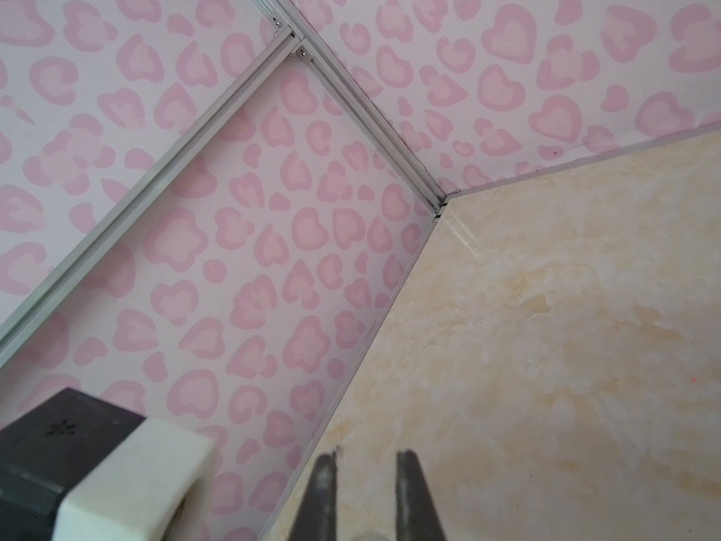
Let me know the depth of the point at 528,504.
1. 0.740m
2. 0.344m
2.
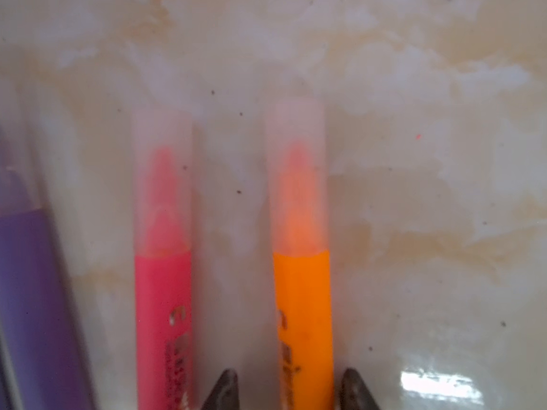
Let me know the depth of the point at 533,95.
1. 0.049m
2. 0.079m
2.
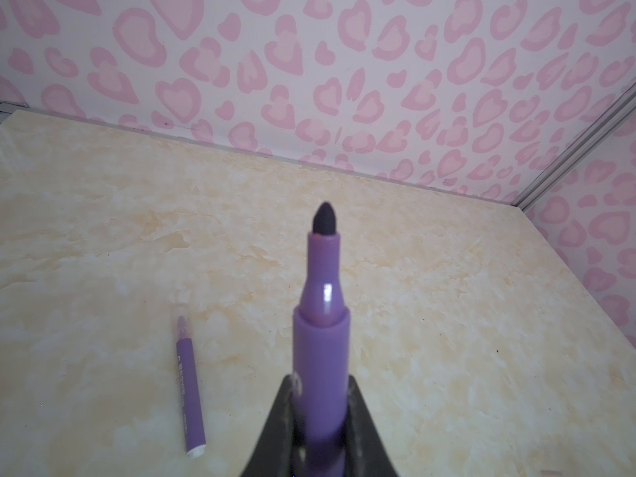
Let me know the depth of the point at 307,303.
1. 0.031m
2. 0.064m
2.
